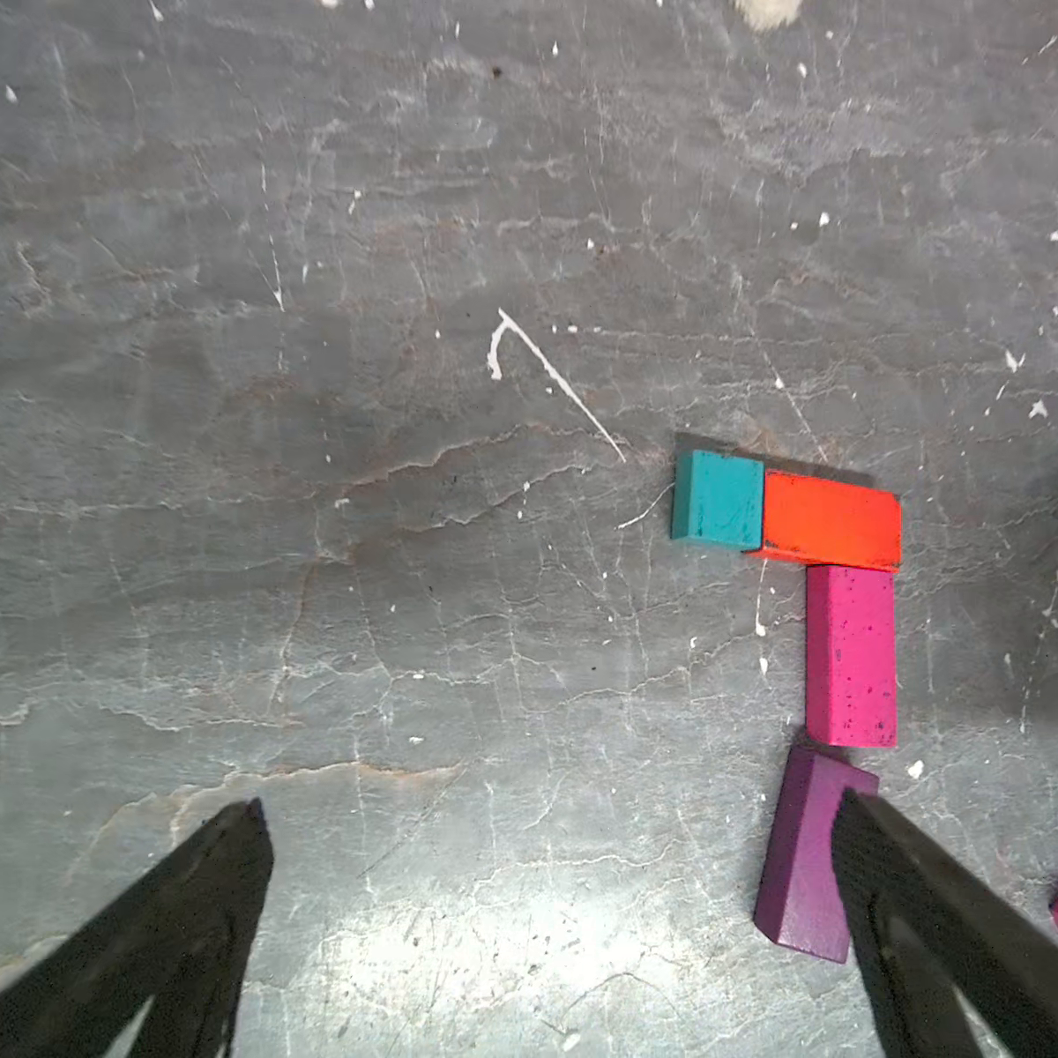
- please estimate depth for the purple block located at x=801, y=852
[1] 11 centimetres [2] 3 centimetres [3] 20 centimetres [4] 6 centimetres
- [3]
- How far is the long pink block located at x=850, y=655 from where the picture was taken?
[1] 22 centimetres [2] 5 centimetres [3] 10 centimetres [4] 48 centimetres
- [1]
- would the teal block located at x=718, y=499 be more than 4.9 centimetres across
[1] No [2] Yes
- [1]
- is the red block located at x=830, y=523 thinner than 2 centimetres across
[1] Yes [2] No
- [2]
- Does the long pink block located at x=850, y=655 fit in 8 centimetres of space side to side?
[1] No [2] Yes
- [2]
